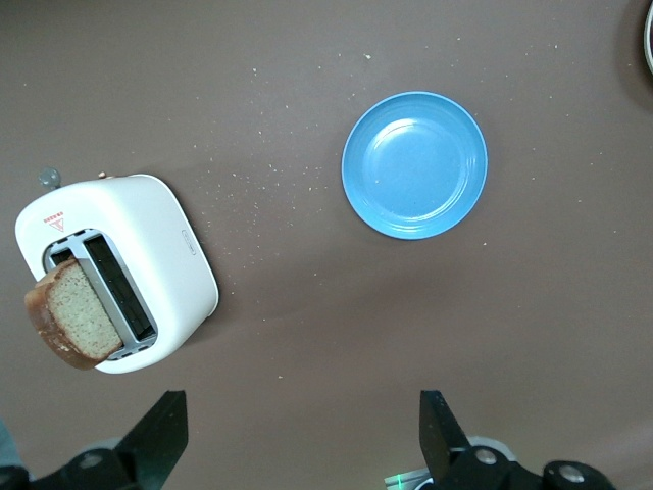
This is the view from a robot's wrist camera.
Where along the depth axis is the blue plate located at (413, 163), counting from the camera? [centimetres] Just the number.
55.1

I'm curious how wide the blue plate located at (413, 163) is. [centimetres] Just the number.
19.9

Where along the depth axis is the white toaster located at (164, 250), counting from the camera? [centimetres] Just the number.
47.5

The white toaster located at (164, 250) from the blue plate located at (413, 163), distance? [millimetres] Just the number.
347

